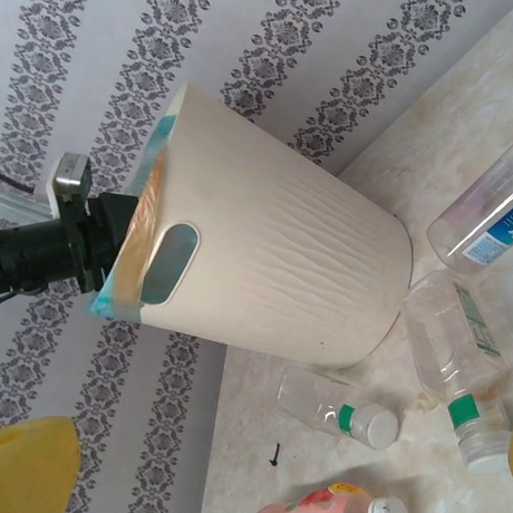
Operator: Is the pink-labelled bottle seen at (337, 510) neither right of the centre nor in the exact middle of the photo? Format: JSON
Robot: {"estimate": "no"}
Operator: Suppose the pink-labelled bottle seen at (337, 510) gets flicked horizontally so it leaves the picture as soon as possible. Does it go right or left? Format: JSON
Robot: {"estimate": "right"}
